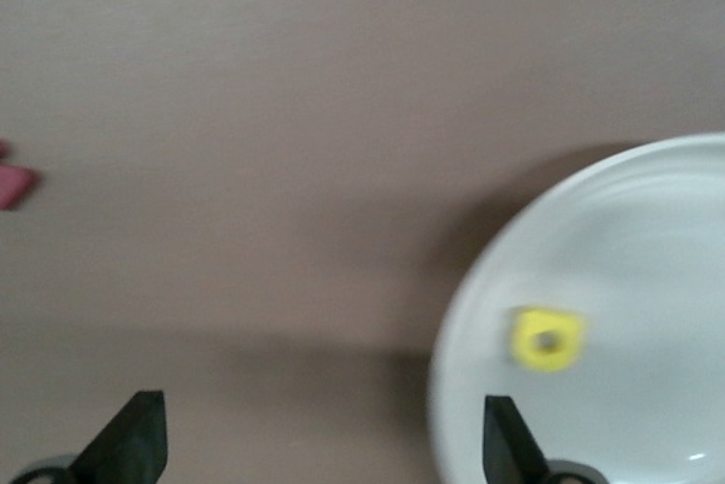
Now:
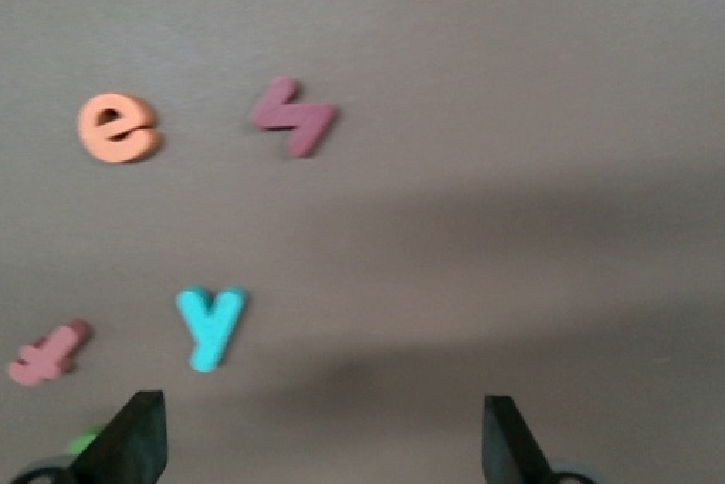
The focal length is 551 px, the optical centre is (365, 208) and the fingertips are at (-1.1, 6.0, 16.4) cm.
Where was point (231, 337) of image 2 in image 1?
out of view
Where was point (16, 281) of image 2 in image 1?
out of view
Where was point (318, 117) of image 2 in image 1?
[15, 179]
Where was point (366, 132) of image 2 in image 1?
[61, 198]
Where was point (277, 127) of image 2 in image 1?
out of view
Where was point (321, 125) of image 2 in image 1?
[17, 186]
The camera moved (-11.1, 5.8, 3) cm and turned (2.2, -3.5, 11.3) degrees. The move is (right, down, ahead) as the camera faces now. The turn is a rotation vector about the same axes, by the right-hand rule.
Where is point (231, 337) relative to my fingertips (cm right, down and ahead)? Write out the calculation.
Same point in image 1: out of view, so can't triangulate
Estimated depth ≈ 21.9 cm
Right of the camera = (x - centre x) × depth / focal length = (231 - 365) × 21.9 / 551 = -5.3 cm
Down from the camera = (y - centre y) × depth / focal length = (337 - 208) × 21.9 / 551 = 5.1 cm
From the fingertips = (right, down, depth) - fingertips = (-5.3, 5.1, 21.9) - (-1.1, 6.0, 16.4) = (-4.2, -0.9, 5.5) cm
Between the fingers? no
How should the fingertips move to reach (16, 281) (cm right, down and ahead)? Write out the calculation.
Same point in image 1: out of view, so can't triangulate
Estimated depth ≈ 22.1 cm
Right of the camera ≈ -14.2 cm
Down from the camera ≈ 3.0 cm
From the fingertips = (right, down, depth) - fingertips = (-14.2, 3.0, 22.1) - (-1.1, 6.0, 16.4) = (-13.1, -3.0, 5.7) cm
Between the fingers? no
